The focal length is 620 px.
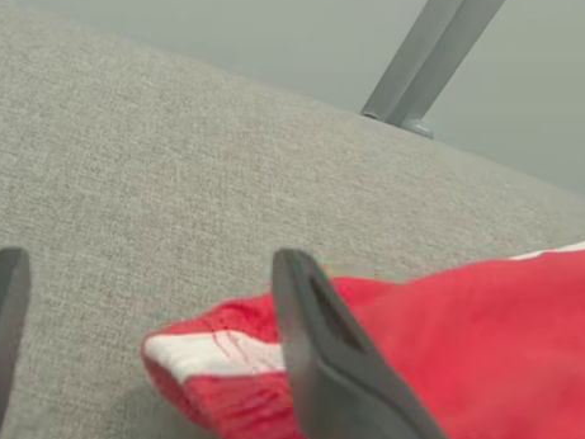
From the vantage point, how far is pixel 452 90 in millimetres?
709

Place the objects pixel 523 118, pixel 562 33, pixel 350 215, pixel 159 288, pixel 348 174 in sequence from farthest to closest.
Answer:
pixel 523 118, pixel 562 33, pixel 348 174, pixel 350 215, pixel 159 288

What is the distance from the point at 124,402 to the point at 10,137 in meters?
0.108

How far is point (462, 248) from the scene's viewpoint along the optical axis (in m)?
0.275

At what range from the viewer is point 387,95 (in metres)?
0.696

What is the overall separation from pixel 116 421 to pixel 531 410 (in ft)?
0.395

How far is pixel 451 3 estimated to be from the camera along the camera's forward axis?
640mm

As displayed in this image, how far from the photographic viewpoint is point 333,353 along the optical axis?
3.38 inches

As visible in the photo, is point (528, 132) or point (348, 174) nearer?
point (348, 174)

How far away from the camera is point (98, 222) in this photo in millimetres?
191

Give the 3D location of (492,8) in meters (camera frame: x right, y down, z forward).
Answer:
(0.184, -0.200, 0.651)

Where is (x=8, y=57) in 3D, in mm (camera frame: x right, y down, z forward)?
(-117, -69, 243)

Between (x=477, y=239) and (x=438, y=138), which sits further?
(x=438, y=138)

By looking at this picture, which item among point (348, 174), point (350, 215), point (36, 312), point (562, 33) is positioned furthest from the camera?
point (562, 33)

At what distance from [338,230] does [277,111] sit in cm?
9.7

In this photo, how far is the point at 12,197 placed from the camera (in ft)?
0.599

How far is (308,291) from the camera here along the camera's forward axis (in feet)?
0.319

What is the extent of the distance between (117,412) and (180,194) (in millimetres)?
94

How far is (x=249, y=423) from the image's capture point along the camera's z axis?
0.409ft

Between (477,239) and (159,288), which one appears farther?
(477,239)

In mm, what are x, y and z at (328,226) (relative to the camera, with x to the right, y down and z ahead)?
(13, 2, 246)

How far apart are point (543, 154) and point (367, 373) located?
734 mm

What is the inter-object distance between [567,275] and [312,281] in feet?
0.591
